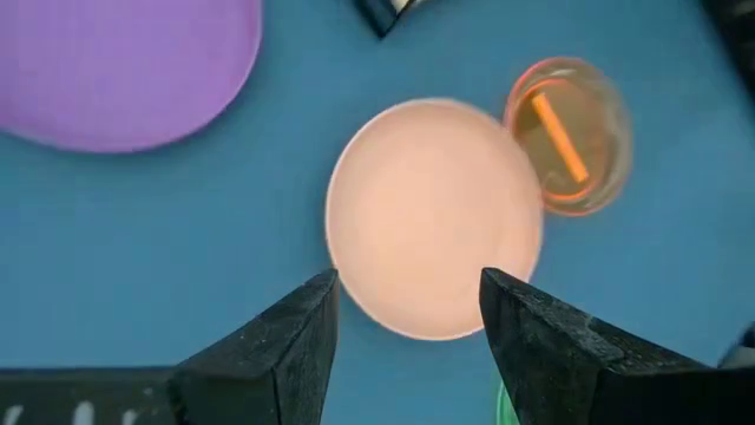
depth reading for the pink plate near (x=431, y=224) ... 0.335 metres.
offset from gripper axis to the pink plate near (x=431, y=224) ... 0.033 metres right; 0.066 metres down.
